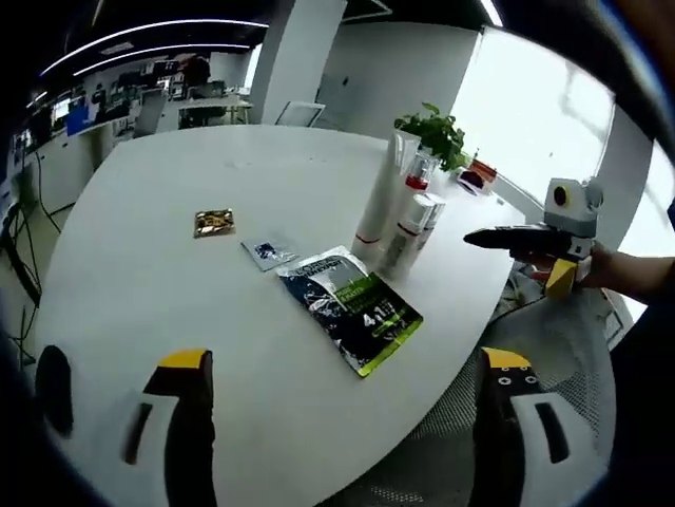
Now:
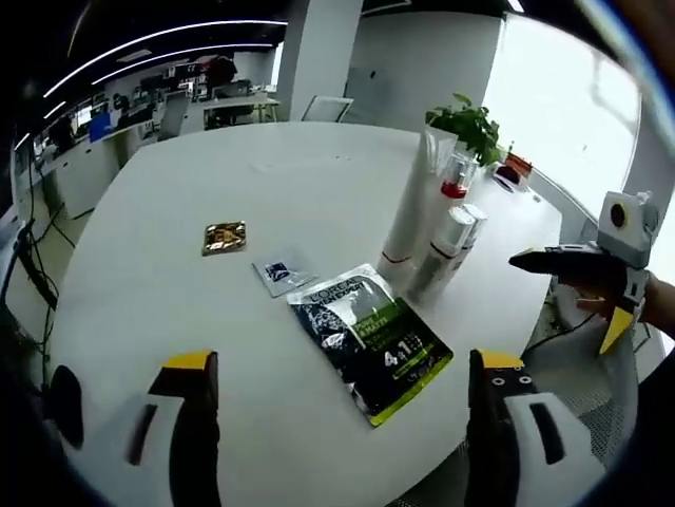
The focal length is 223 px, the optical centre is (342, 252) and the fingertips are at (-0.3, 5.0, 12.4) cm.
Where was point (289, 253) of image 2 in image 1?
[274, 236]
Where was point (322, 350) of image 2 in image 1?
[309, 313]
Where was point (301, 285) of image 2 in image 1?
[287, 262]
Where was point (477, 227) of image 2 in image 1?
[436, 211]
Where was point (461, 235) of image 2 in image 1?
[423, 216]
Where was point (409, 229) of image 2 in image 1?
[380, 212]
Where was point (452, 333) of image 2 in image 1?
[421, 302]
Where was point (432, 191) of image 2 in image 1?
[399, 182]
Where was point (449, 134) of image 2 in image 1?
[415, 136]
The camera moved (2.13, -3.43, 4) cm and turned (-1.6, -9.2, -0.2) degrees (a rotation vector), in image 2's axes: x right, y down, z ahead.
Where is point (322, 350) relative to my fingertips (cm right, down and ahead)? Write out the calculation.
In image 1: (309, 313)
Lens distortion: too large to triangulate
Depth by eye: about 19.8 cm
Right of the camera: about -1.9 cm
Down from the camera: about 9.3 cm
Offset = (right, down, depth) - fingertips = (-1.9, 9.3, 19.8) - (-0.3, 5.0, 12.4) = (-1.6, 4.3, 7.4) cm
Between the fingers? no
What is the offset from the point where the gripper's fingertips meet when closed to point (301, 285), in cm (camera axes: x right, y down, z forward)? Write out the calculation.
In image 1: (287, 262)
Lens distortion: small
With the camera's turn undone = (287, 262) rotated by (1.6, 9.2, 0.2) degrees = (324, 255)
Parallax in y = 255 - 285 = -30 px
Pixels from centre = 255 - 252 = 3 px
Depth = (focal length * move down - pixels from centre * move ahead) / parallax = (223 * (-3.43) - 3 * 4) / (-30) = (-764.89 - 12) / (-30) = -776.89 / (-30) = 25.9 cm
Right of the camera: about -4.9 cm
Down from the camera: about 3.9 cm
Offset = (right, down, depth) - fingertips = (-4.9, 3.9, 25.9) - (-0.3, 5.0, 12.4) = (-4.6, -1.1, 13.5) cm
Between the fingers? no
